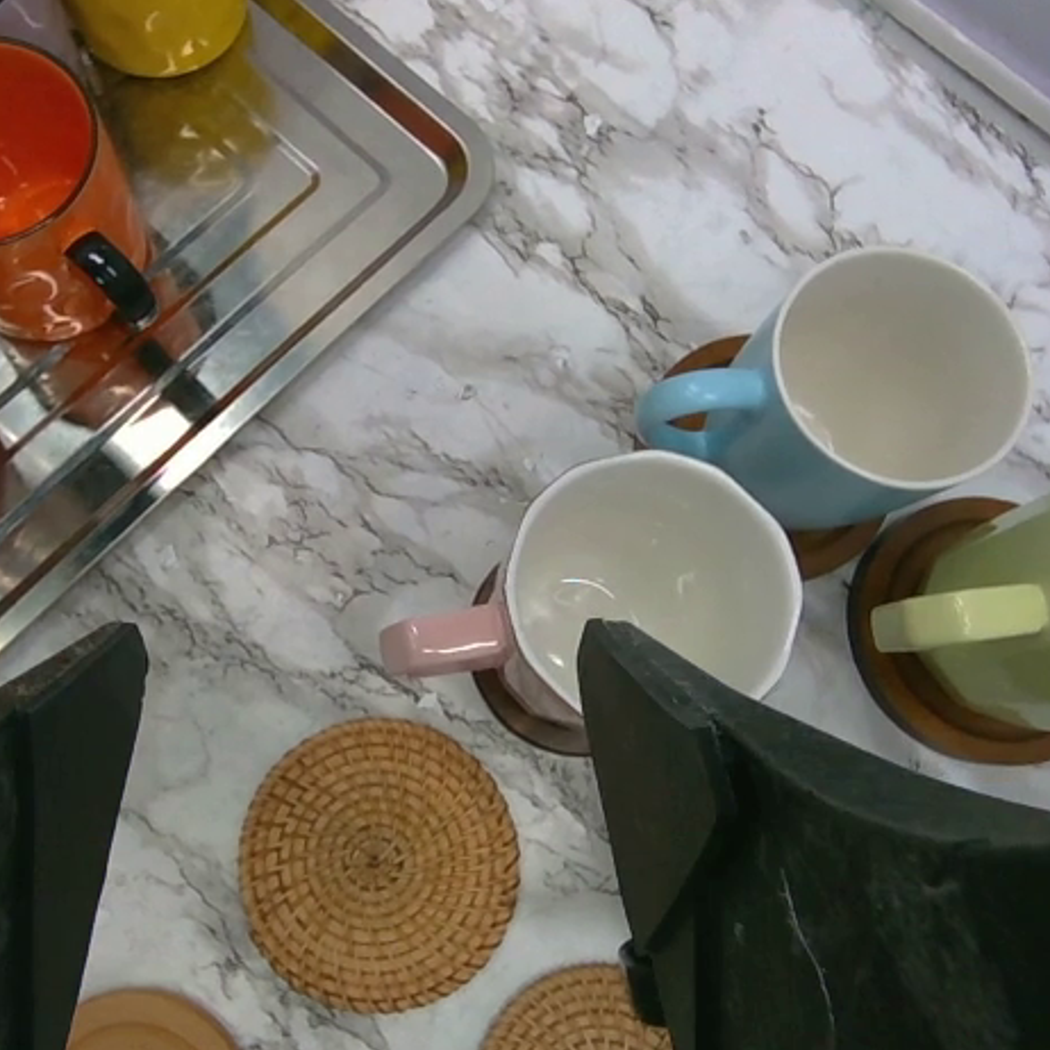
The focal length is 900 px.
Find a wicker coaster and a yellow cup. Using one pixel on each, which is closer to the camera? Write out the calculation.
Wicker coaster: at (380, 842), depth ≈ 34.2 cm
Yellow cup: at (148, 23), depth ≈ 38.5 cm
Compare the depths: 34.2 < 38.5
Answer: wicker coaster
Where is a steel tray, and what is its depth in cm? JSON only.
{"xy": [298, 169], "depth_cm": 41.4}
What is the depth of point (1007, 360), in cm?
28.2
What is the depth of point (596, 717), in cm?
13.8
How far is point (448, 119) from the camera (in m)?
0.41
